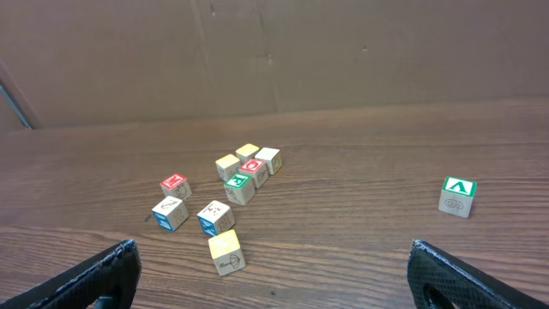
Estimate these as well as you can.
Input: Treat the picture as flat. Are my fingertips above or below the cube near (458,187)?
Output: below
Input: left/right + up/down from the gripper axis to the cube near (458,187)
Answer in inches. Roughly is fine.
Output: right: 8 in; down: 4 in
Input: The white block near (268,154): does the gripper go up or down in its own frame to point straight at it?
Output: down
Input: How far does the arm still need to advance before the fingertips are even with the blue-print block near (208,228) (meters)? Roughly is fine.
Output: 0.20 m
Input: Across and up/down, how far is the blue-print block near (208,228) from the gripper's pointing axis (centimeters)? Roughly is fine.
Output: left: 8 cm; down: 15 cm
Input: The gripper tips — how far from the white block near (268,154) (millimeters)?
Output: 339 mm
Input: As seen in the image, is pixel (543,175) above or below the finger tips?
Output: above
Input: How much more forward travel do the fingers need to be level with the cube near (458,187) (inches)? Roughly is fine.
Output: 7 in
